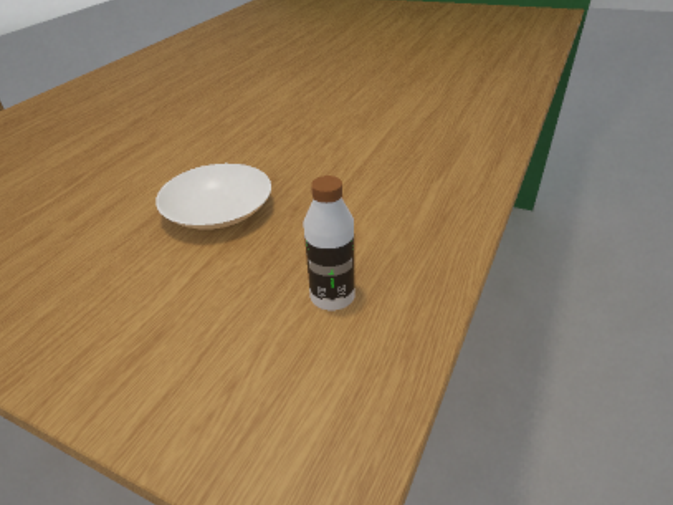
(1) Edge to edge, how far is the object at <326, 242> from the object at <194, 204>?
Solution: 14.2 cm
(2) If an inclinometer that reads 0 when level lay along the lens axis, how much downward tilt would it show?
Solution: 39°
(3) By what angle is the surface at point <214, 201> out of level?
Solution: 1°
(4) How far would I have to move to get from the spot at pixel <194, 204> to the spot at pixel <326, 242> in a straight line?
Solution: 31.7 cm
